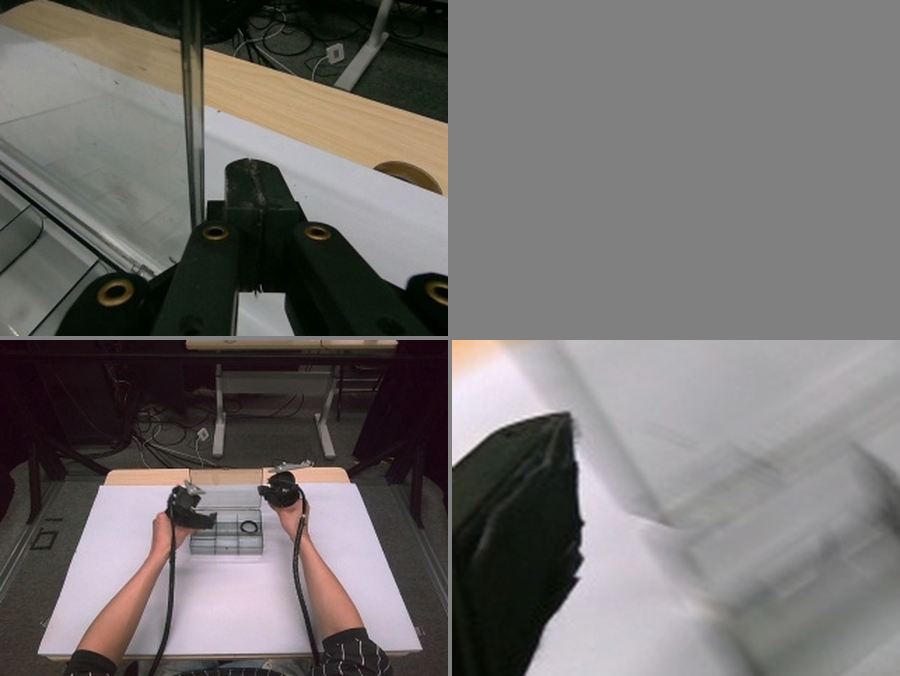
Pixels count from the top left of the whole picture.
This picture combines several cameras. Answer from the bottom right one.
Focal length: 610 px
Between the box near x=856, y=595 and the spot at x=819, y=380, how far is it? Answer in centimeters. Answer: approximately 7.9 centimeters
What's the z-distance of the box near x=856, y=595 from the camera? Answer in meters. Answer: approximately 0.178 meters
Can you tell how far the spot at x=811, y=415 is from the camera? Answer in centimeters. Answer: approximately 20.8 centimeters
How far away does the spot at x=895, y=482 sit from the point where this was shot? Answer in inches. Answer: approximately 7.4 inches
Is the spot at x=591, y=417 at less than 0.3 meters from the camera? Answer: yes
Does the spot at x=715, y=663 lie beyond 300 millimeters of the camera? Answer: no
